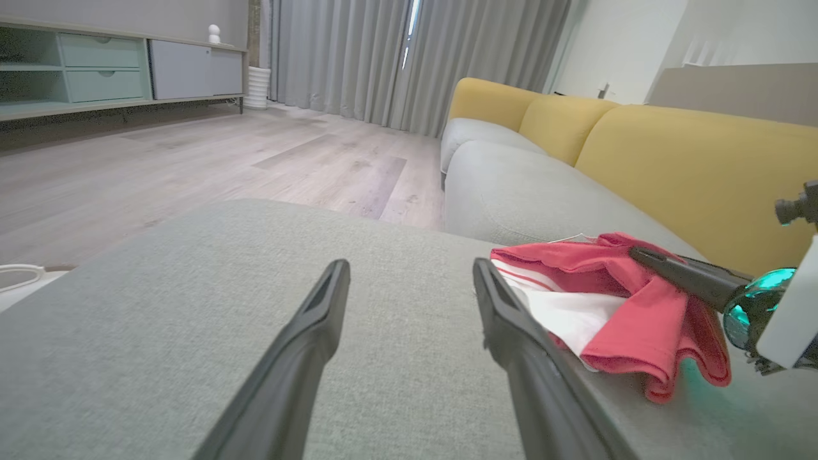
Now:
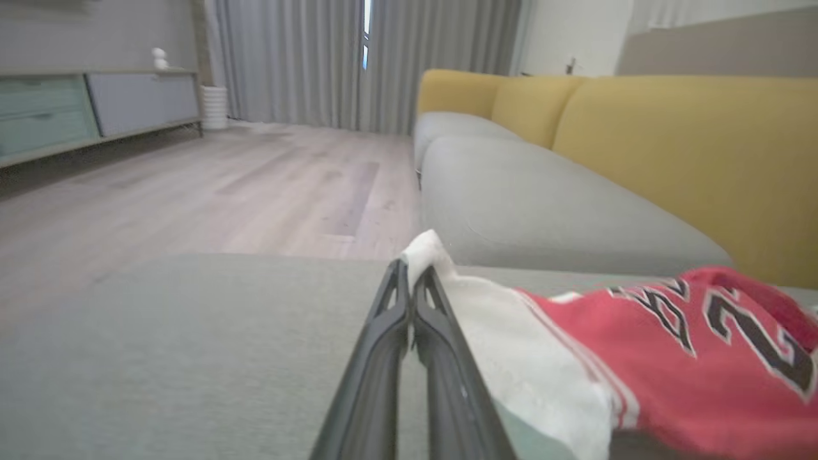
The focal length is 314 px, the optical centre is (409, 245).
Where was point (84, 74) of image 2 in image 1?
[147, 39]
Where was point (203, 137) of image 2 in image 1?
[243, 113]
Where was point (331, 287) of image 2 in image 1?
[383, 234]
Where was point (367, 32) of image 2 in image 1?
[410, 34]
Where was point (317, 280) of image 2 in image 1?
[372, 229]
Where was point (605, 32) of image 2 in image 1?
[640, 63]
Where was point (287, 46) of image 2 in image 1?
[332, 38]
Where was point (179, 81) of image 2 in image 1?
[229, 58]
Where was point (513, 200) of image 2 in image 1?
[532, 200]
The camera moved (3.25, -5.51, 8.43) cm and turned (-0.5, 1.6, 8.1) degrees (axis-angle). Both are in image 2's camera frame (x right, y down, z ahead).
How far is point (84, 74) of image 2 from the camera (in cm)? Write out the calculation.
In image 1: (147, 39)
Lens distortion: too large to triangulate
Depth ~ 144.1 cm
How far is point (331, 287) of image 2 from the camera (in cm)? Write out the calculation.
In image 1: (383, 234)
Lens distortion: small
Corrected for the turn = (383, 234) rotated by (0.5, -1.6, -8.1) degrees = (373, 236)
Shift in y = 236 - 287 = -51 px
Pixels from centre = 236 - 245 = -9 px
Depth = (focal length * move down - pixels from centre * move ahead) / shift = (314 * (-5.51) - (-9) * 8.43) / (-51) = (-1730.14 - (-75.87)) / (-51) = -1654.27 / (-51) = 32.4 cm
